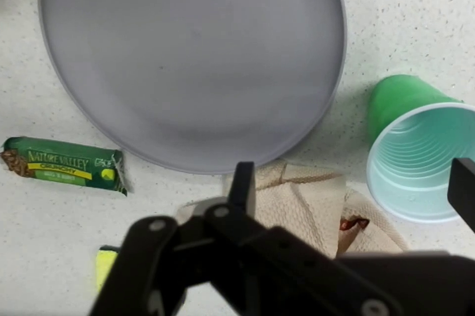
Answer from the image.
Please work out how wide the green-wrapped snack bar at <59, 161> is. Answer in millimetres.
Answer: 41
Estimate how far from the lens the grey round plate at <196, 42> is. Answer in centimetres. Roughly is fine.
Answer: 33
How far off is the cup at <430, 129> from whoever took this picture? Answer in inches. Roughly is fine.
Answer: 13
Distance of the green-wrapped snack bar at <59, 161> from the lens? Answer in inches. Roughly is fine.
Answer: 15
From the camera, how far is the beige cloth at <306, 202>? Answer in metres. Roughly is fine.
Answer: 0.35
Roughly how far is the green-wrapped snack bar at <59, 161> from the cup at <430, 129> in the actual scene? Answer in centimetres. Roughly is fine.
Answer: 36
